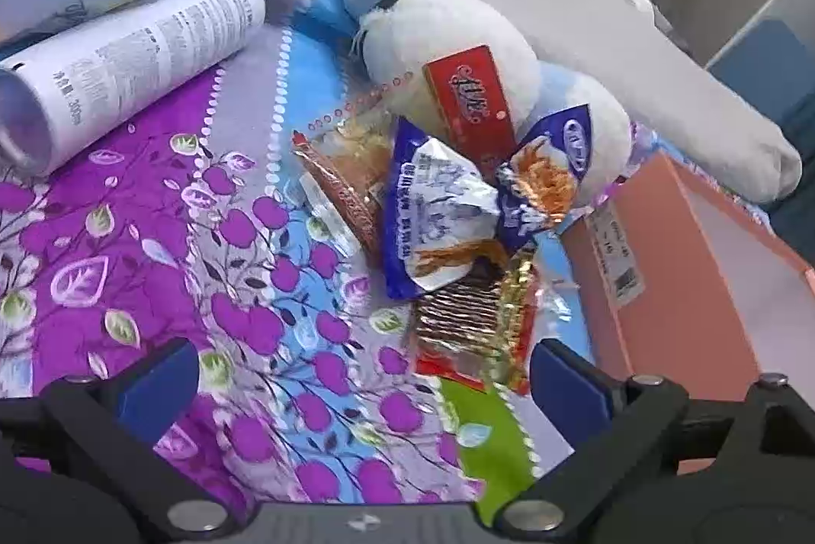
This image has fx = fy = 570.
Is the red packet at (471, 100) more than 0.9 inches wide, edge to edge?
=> yes
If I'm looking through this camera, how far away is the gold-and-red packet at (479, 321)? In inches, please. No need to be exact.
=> 13 inches
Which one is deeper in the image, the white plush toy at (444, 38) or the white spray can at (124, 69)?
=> the white plush toy
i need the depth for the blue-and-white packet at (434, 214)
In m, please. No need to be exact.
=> 0.33 meters
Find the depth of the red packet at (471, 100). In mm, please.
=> 379 millimeters
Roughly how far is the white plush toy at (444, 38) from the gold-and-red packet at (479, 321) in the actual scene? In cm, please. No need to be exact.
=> 19 centimeters
